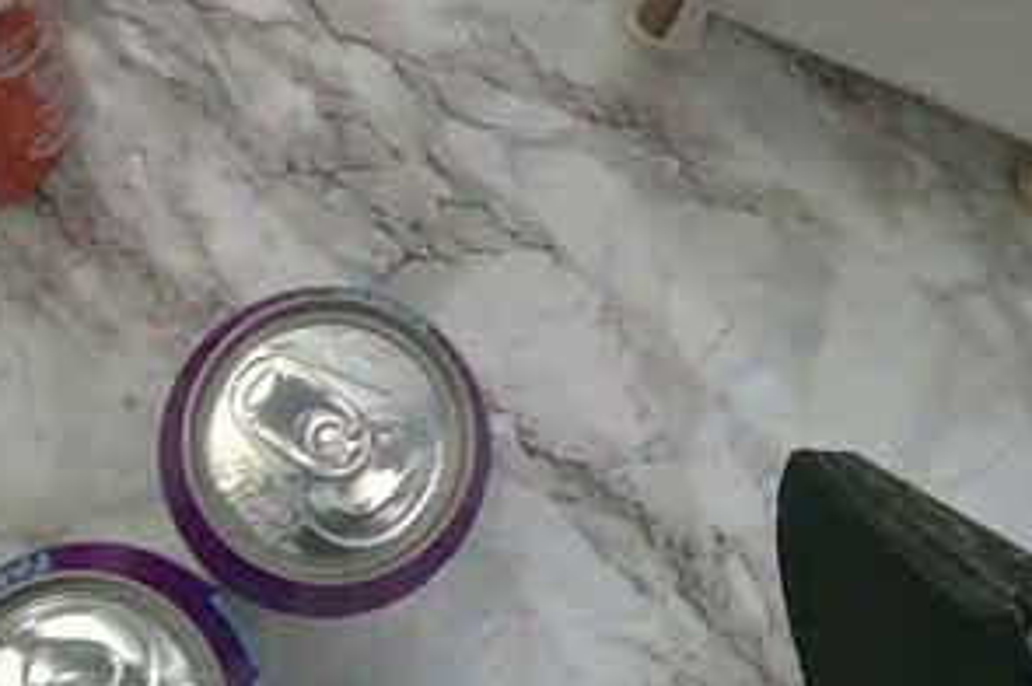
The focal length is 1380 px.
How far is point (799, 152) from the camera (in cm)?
40.4
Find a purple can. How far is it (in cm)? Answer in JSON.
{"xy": [323, 421], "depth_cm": 25.9}
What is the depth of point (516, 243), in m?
0.388
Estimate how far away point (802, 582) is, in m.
0.142
